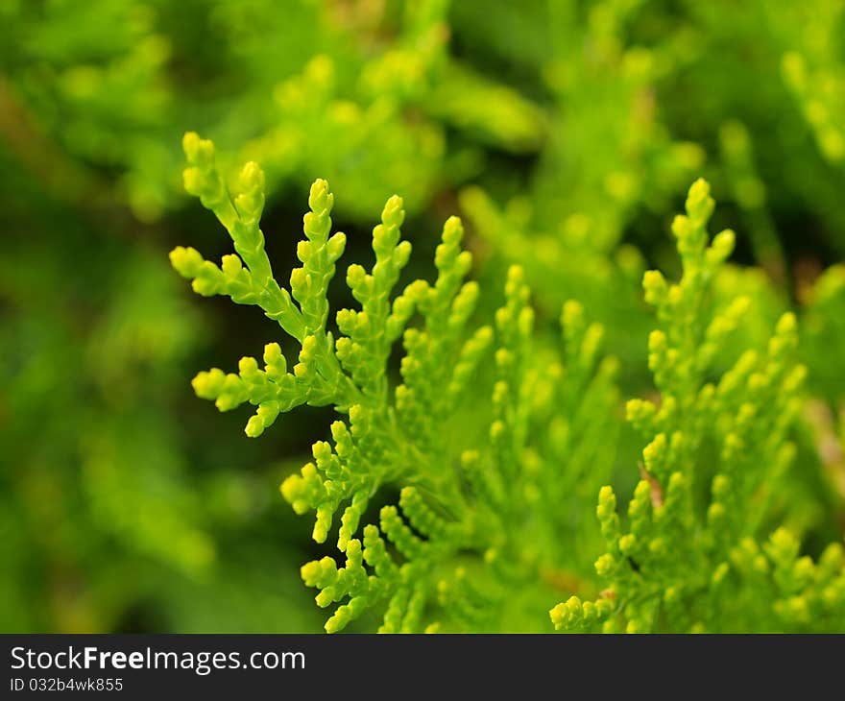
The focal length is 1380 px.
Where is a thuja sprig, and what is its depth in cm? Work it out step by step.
Position in the image: (405, 426)
Edge pixels: (194, 134), (547, 599)
Span in pixels = √((547 − 194)² + (599 − 134)²) = 584 px
Physical span ≈ 6.0 cm
Depth = focal length × physical span ÷ span in pixels = 1380 × 6.0 ÷ 584 = 14.2 cm
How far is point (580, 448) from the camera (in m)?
0.159
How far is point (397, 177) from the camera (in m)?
0.187
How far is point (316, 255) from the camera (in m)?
0.125
